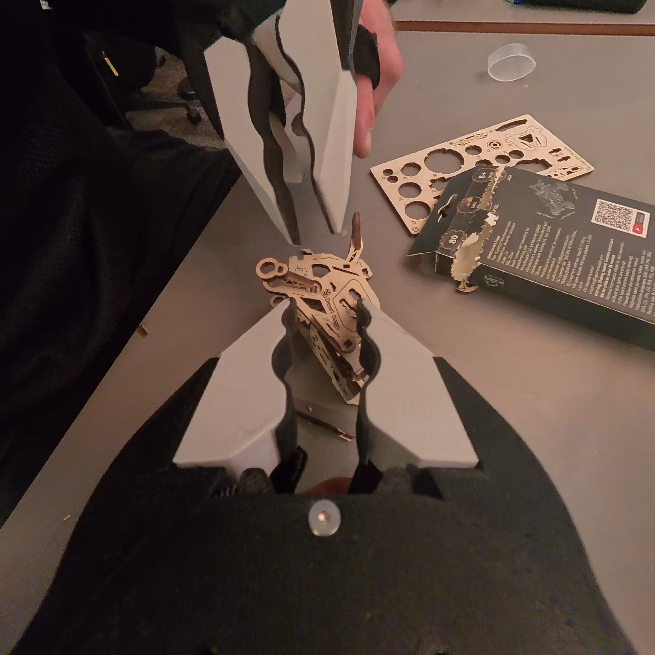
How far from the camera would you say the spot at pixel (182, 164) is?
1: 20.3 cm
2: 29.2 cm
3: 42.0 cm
2
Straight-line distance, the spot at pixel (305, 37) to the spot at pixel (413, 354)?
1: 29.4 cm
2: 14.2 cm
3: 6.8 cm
2
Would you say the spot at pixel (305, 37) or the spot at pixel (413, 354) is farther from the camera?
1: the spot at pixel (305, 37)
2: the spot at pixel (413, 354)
1
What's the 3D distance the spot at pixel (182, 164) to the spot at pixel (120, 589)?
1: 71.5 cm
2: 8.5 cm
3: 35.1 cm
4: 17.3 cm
3
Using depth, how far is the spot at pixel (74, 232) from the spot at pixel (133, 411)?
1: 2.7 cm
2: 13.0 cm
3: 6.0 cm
2
